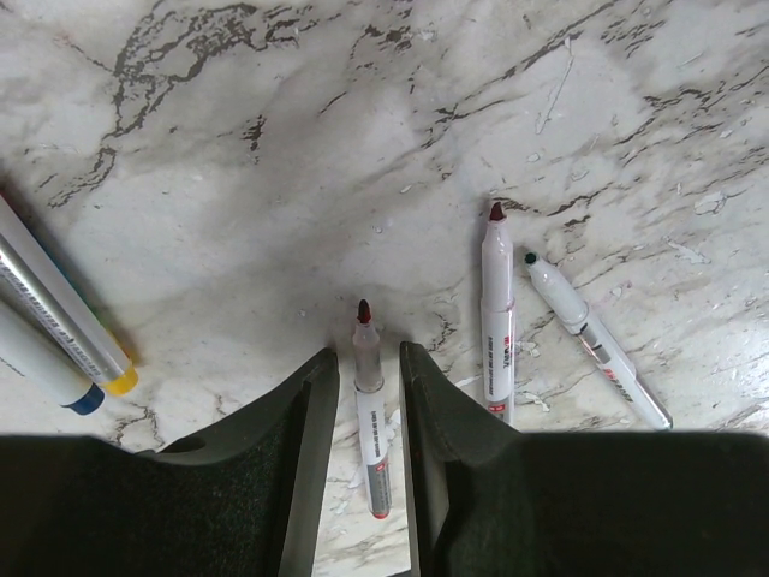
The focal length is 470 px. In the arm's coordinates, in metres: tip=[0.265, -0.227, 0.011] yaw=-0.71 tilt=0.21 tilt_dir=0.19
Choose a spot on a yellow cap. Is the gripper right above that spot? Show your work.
Yellow cap: pixel (121, 385)
Where the gripper would land: (366, 353)
Error right in the picture ~ -0.070 m
Error up in the picture ~ 0.006 m, ignoring height (the point only appears below the landing spot because of the viewpoint)
Picture right, in the arm's axes = (cos(yaw), sin(yaw)) = (cos(-0.71), sin(-0.71)) = (0.758, -0.652)
Picture up, in the arm's axes = (-sin(yaw), cos(yaw)) = (0.652, 0.758)
Move = error right * picture right + error up * picture up = -0.070 * (0.758, -0.652) + 0.006 * (0.652, 0.758) = (-0.049, 0.050) m
Target = tip + move = (0.265, -0.227) + (-0.049, 0.050) = (0.216, -0.177) m
Length of the move = sqrt((-0.049)**2 + 0.050**2) = 0.070 m
Lined up (within 0.02 m)? 0.070 >= 0.02, so no
